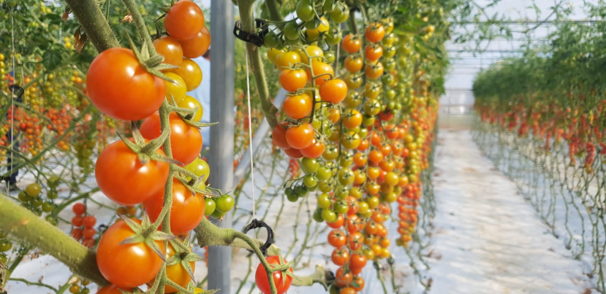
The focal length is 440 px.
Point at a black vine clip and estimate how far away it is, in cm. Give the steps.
Position in the image: (269, 234)
Opposite edges: (253, 220), (266, 254)
Span in pixels = √((266 - 253)² + (254 - 220)²) = 36 px
Physical span ≈ 2.6 cm
Depth = focal length × physical span / span in pixels = 440 × 2.6 / 36 = 31.8 cm
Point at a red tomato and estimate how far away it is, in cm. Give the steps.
Position in the image: (123, 86)
Opposite edges: (90, 63), (157, 109)
Span in pixels = √((157 - 90)² + (109 - 63)²) = 81 px
Physical span ≈ 2.9 cm
Depth = focal length × physical span / span in pixels = 440 × 2.9 / 81 = 15.8 cm
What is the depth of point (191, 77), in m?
0.238
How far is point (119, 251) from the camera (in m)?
0.156
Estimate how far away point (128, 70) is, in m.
0.157
